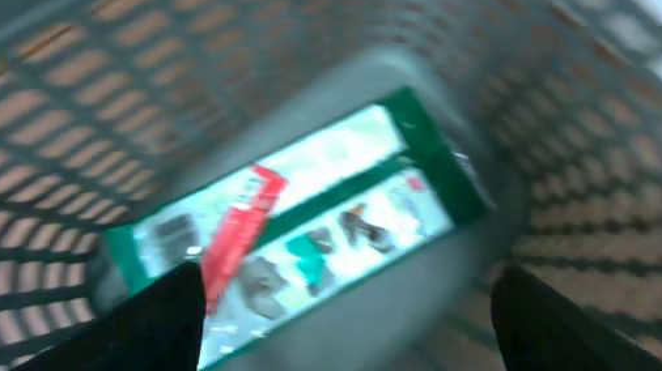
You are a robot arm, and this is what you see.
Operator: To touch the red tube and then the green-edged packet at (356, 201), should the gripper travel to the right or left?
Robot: right
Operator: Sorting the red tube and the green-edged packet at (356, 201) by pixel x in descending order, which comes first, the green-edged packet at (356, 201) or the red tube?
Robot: the green-edged packet
